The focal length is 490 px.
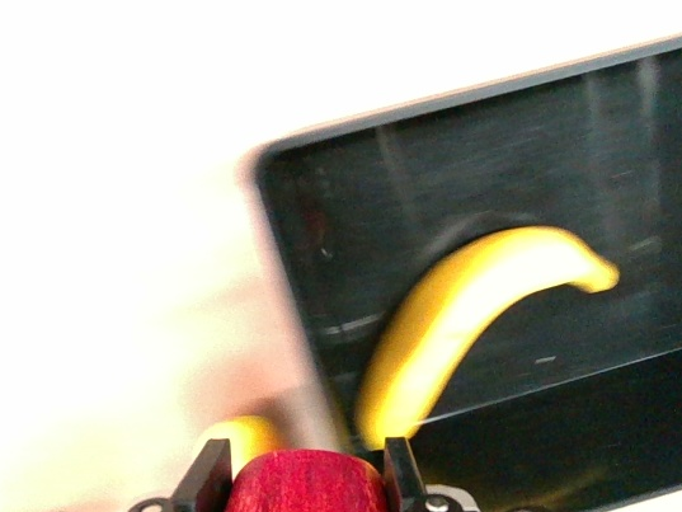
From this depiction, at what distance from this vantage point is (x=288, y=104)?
0.268 m

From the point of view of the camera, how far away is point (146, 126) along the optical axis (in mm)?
262

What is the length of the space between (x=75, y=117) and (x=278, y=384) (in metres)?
0.198

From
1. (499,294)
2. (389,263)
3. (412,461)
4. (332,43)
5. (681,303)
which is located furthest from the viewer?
(681,303)

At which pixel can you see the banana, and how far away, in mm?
(464, 309), 279 mm

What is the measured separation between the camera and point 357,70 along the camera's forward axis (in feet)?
0.874

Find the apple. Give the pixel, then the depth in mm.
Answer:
(297,511), 118 mm

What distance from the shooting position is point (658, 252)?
13.06 inches

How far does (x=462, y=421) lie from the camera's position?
1.144 ft

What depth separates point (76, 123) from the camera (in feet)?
0.842

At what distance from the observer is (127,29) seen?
245 mm

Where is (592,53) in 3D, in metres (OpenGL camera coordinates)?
(0.142, 0.114, -0.281)

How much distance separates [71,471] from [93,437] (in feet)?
0.109

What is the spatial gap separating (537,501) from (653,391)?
4.87 inches

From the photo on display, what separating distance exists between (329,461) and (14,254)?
23.5 centimetres

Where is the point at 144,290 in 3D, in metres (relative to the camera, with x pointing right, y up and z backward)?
(-0.118, -0.021, -0.292)

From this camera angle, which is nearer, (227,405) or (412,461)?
(412,461)

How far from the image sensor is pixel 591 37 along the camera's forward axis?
277mm

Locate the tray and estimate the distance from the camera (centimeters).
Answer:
[639,130], 30.0 centimeters

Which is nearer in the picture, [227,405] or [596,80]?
[596,80]
